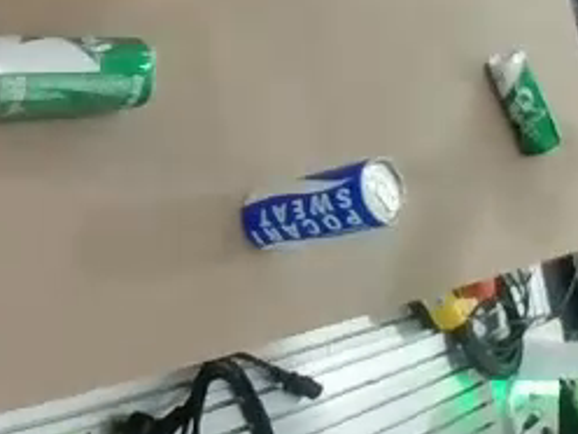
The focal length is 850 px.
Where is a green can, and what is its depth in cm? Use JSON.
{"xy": [516, 85], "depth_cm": 103.1}
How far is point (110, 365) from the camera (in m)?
0.570
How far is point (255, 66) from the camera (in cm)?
74.2
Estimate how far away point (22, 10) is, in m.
0.576
